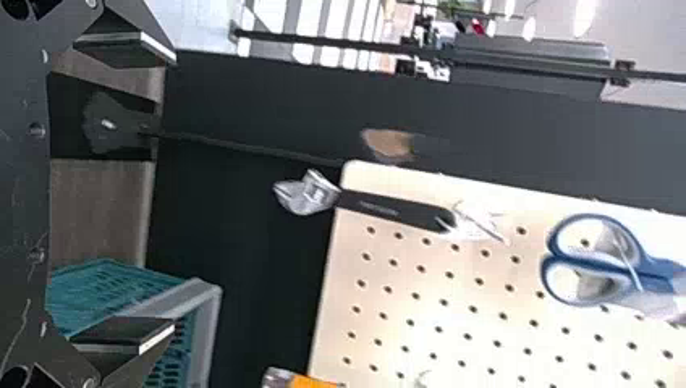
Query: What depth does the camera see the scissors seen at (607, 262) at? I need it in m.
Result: I'd say 0.255m.
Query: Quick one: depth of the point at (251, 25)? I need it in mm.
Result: Around 2050mm.
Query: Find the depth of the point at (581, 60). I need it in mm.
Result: It's about 1676mm away.
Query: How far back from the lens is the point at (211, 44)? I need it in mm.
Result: Depth: 1724mm.
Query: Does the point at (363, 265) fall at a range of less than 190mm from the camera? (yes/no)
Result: no
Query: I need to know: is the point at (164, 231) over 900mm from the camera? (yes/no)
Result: no
